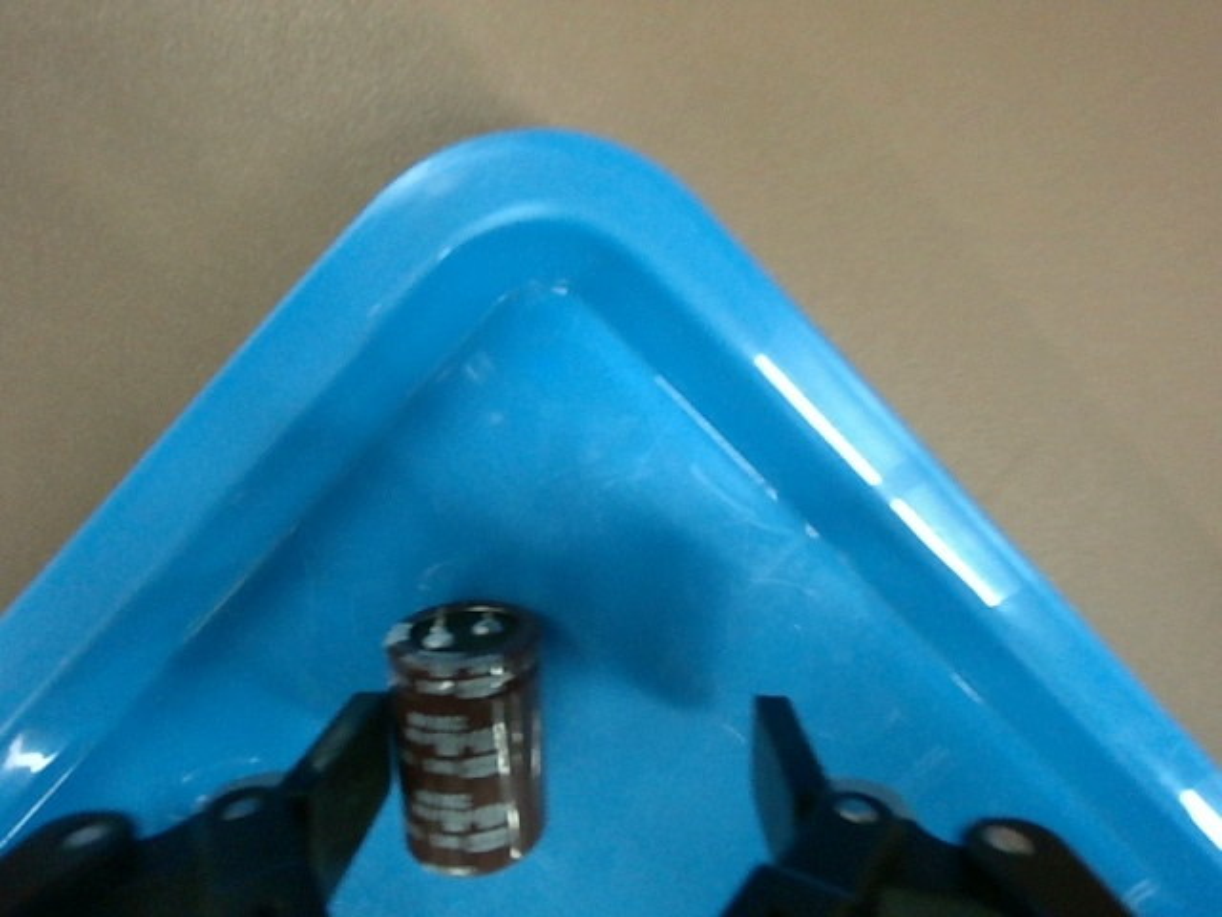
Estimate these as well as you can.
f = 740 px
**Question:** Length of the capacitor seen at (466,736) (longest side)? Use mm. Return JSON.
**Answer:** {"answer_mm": 49}

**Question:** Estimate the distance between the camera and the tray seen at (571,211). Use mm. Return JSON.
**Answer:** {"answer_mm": 115}

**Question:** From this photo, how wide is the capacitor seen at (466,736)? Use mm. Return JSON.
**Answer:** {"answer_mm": 27}

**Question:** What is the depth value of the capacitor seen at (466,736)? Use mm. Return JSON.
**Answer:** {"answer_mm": 129}

